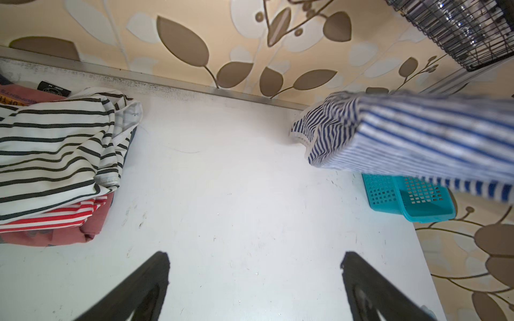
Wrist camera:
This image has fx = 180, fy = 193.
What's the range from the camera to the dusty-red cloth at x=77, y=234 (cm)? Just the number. 24.5
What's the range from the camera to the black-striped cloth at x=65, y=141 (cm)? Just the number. 25.2
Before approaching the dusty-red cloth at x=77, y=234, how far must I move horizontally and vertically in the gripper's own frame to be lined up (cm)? left by 24.4 / down by 10.9
